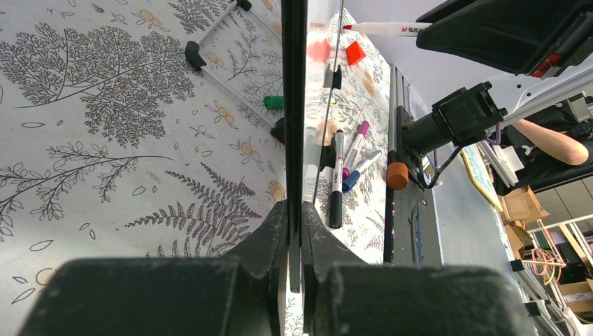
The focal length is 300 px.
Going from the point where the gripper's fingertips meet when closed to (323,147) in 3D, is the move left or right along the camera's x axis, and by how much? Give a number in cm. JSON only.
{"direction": "right", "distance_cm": 3.1}

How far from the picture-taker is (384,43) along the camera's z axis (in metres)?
0.76

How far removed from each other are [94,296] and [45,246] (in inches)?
5.47

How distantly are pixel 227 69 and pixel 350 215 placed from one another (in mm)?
192

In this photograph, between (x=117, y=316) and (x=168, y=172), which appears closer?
(x=117, y=316)

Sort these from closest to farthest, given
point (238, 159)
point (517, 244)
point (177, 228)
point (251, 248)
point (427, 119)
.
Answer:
point (251, 248) → point (177, 228) → point (238, 159) → point (427, 119) → point (517, 244)

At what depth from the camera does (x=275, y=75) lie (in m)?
0.34

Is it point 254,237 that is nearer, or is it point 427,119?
point 254,237

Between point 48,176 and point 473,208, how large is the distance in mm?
784

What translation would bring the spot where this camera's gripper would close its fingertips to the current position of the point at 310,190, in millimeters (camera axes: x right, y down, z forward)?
(14, -1, 131)

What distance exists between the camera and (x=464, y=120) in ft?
1.52

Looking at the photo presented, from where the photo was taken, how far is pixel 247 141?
258 mm

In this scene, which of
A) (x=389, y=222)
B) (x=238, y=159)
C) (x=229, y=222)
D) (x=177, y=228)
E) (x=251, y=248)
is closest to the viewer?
(x=251, y=248)

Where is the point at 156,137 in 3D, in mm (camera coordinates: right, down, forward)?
(-93, -22, 198)

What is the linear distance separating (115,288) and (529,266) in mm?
1039

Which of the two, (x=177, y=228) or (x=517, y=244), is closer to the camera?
(x=177, y=228)

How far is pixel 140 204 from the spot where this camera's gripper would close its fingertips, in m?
0.09

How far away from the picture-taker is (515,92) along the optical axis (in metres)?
0.44

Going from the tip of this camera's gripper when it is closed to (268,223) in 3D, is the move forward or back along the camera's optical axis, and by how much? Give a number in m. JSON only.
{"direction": "back", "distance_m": 0.040}

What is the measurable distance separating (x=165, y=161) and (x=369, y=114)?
14.78 inches

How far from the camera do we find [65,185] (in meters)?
0.15

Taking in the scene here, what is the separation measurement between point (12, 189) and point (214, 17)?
0.791 ft

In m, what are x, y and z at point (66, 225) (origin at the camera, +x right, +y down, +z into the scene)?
(-0.111, 0.026, 0.142)

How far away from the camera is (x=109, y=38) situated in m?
0.20

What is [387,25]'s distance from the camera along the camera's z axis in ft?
0.74

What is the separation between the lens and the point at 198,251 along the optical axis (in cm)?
18.4

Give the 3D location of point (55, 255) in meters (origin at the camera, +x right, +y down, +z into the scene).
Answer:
(-0.110, 0.038, 0.135)
